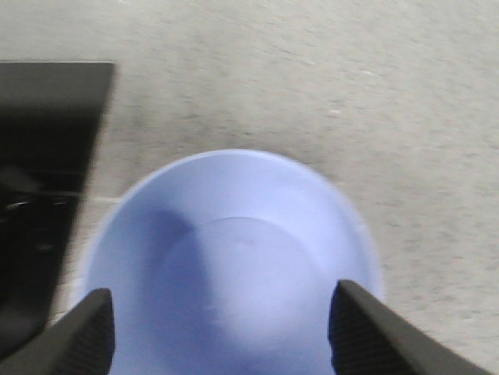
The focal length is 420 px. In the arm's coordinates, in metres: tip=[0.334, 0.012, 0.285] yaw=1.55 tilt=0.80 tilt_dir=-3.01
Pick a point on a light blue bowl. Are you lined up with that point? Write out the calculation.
Light blue bowl: pixel (222, 256)
Spot straight below the gripper: (267, 356)
Error right in the image ≈ -0.025 m
Error up in the image ≈ 0.062 m
Image right, in the arm's axes = (cos(yaw), sin(yaw)) = (cos(1.55), sin(1.55)) = (0.021, 1.000)
Image up, in the arm's axes = (-sin(yaw), cos(yaw)) = (-1.000, 0.021)
Move = error right × image right + error up × image up = -0.025 × (0.021, 1.000) + 0.062 × (-1.000, 0.021) = (-0.063, -0.024) m
New position = tip + move = (0.334, 0.012) + (-0.063, -0.024) = (0.271, -0.012) m
Distance to move = √((-0.063)² + (-0.024)²) = 0.067 m
Lined up (within 0.02 m)? 0.067 ≥ 0.02, so no
